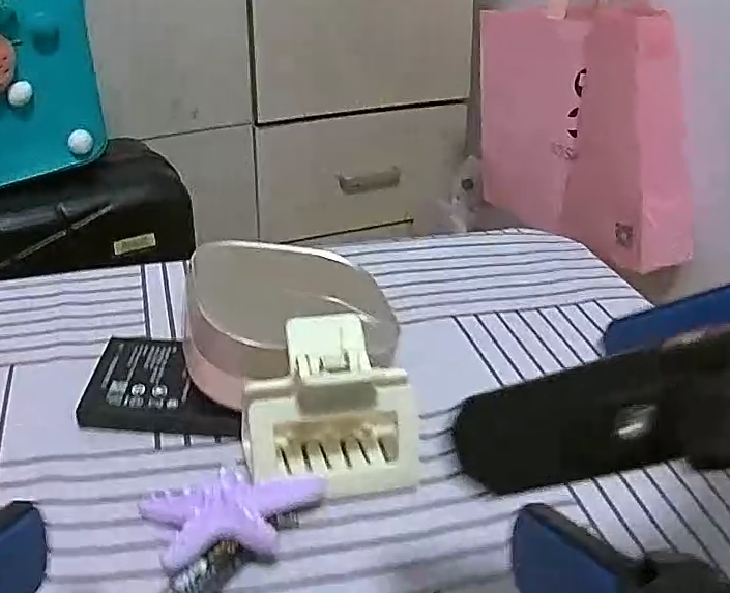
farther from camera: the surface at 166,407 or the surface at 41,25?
the surface at 41,25

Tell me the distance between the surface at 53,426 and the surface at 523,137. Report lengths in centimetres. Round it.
roughly 75 centimeters

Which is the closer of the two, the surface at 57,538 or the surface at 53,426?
The surface at 57,538 is nearer the lens.

